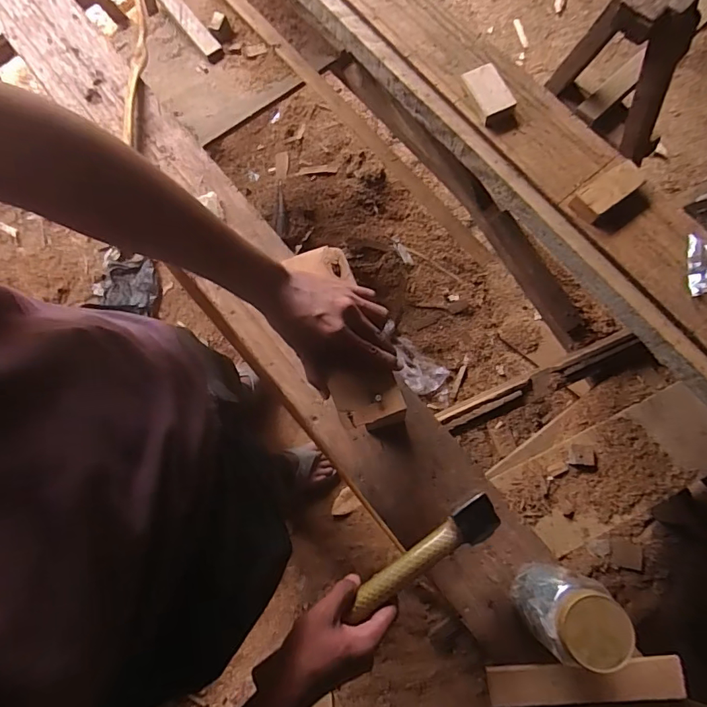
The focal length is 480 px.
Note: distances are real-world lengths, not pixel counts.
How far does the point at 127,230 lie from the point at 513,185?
582mm

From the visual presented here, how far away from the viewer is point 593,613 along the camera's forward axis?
0.43m

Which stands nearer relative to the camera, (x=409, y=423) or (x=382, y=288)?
(x=409, y=423)

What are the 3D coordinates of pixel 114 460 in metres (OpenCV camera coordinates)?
(-0.147, 0.066, 0.294)

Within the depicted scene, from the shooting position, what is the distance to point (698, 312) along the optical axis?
65.0 cm

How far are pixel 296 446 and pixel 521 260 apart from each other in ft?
2.51

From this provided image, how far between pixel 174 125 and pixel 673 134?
142.1 cm

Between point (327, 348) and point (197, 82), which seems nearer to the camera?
point (327, 348)

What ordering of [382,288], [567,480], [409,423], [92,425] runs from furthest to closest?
[382,288]
[567,480]
[409,423]
[92,425]

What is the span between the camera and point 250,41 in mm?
1171

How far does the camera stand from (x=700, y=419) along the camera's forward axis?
847mm

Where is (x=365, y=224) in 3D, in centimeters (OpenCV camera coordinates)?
(3.7, -40.8, 151.7)

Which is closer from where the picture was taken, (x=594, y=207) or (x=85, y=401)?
(x=85, y=401)

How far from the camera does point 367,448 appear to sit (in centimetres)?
62.9

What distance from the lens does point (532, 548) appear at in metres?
0.58

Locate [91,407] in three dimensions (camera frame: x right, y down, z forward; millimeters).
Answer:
(-162, 33, 296)

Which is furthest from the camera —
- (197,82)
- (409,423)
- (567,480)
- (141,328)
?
(197,82)

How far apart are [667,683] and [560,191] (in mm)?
638

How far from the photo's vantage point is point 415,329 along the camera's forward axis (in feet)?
4.64

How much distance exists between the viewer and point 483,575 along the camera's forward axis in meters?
0.57

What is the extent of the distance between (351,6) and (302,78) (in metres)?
0.31

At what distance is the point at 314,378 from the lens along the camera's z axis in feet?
1.80

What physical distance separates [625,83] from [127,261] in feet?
4.80
